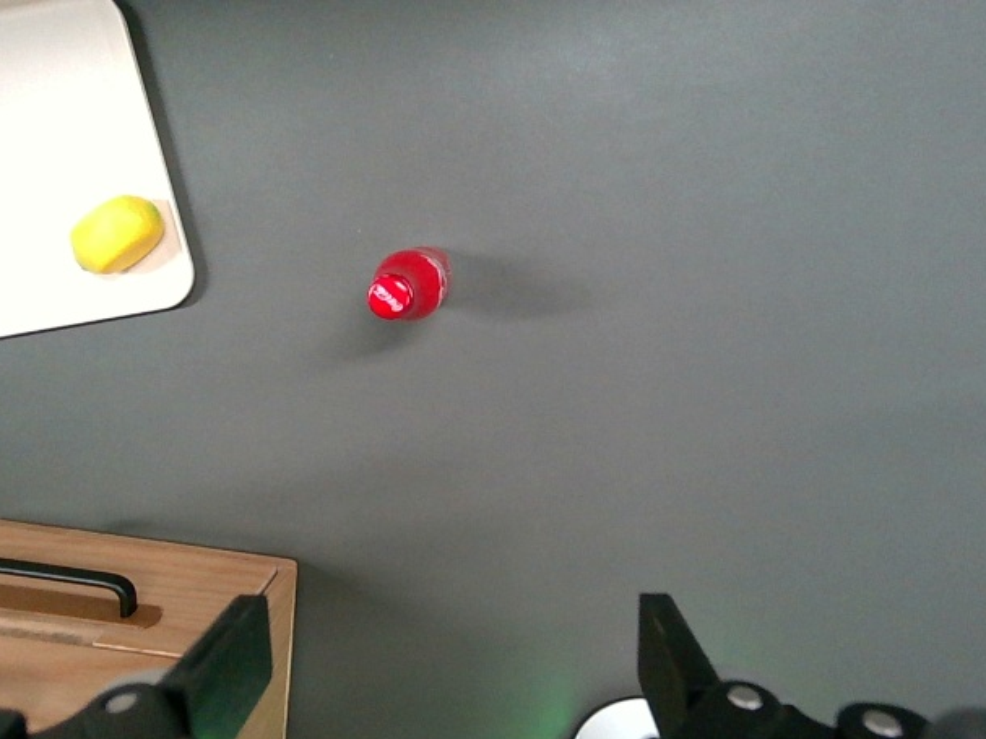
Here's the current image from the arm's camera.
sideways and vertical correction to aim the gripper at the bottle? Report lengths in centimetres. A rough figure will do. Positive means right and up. -4, 9
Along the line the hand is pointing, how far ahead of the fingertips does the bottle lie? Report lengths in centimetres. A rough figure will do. 28
